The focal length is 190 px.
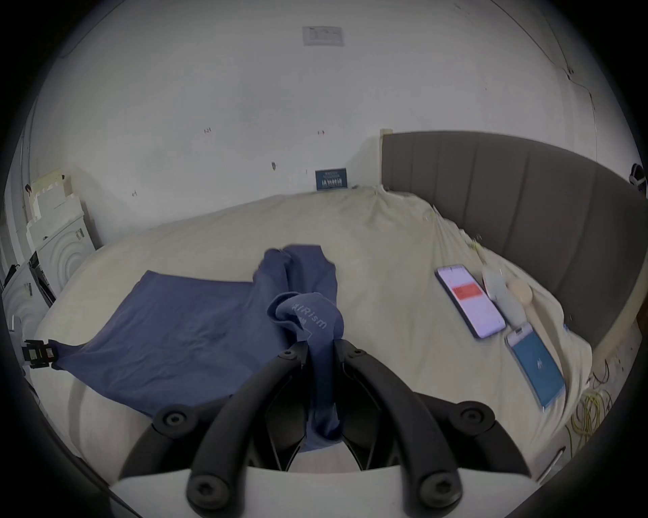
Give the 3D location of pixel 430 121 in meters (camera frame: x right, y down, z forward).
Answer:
(0.675, -0.884, 0.892)

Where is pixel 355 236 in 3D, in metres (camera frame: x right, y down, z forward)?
(0.079, -0.058, 0.486)

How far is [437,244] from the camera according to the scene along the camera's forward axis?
405mm

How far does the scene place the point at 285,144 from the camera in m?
0.887

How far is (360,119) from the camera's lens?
0.865 meters

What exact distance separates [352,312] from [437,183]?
20.45 inches

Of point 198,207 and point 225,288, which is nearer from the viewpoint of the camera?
point 225,288

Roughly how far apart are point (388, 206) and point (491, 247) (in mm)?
384

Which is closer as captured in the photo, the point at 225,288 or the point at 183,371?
the point at 183,371

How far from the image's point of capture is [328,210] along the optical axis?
676 millimetres

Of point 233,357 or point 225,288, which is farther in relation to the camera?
point 225,288

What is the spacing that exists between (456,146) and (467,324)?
0.482 m

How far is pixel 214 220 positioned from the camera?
753 mm

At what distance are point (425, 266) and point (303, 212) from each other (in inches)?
18.43

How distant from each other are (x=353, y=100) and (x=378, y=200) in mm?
643

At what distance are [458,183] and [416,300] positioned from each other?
0.392 m

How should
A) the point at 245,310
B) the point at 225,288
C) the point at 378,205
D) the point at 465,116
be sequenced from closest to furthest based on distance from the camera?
1. the point at 245,310
2. the point at 225,288
3. the point at 378,205
4. the point at 465,116

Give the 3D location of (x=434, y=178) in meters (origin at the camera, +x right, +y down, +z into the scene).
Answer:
(0.366, -0.271, 0.536)

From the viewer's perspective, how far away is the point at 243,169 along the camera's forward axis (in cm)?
91.3

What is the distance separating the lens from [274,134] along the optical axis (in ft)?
2.776

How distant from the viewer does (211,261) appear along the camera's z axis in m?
0.450

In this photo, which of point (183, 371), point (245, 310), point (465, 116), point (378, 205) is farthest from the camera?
point (465, 116)

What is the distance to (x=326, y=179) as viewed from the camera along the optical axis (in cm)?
102.6
